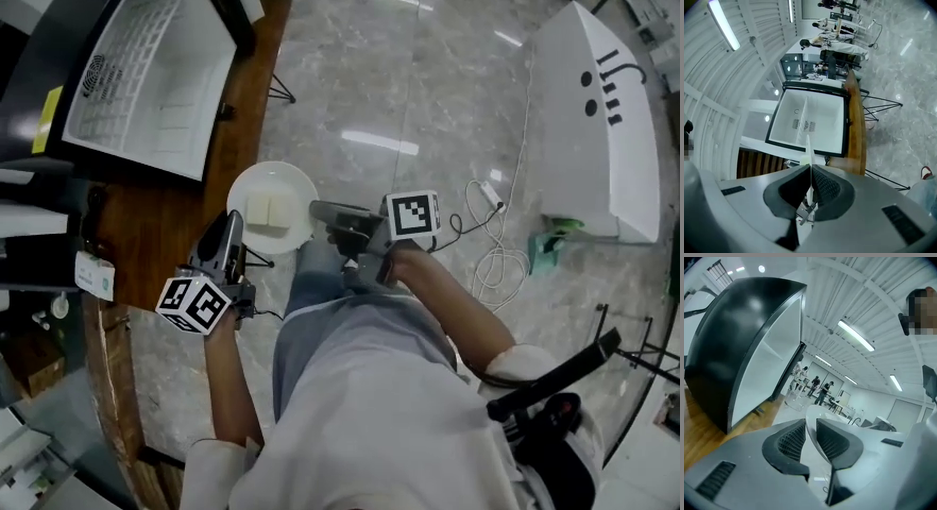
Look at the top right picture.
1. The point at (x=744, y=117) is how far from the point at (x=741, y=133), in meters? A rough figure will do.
~0.57 meters
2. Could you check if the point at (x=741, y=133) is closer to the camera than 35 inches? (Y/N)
N
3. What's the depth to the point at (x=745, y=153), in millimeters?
~2305 millimeters
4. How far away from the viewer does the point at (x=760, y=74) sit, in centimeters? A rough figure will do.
~246 centimeters
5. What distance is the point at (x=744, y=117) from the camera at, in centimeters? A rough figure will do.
~206 centimeters
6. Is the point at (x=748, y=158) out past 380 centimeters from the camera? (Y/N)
N
